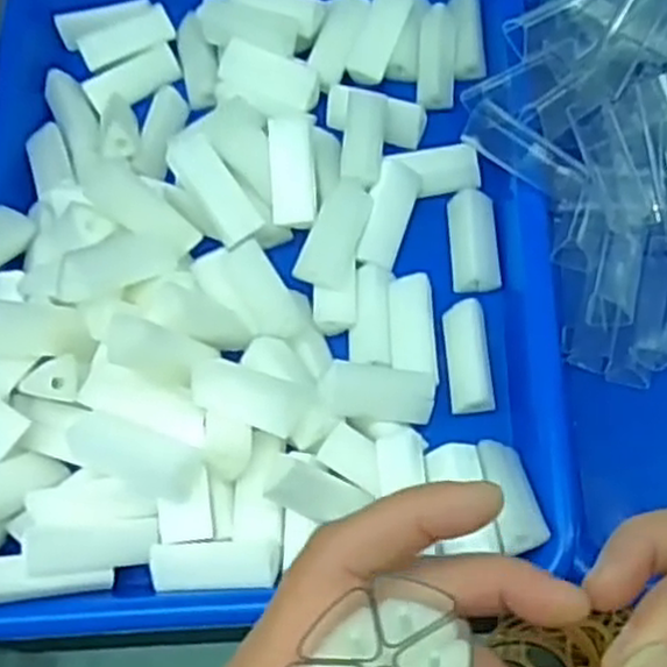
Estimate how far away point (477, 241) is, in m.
0.358
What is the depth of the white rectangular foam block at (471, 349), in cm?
34.5
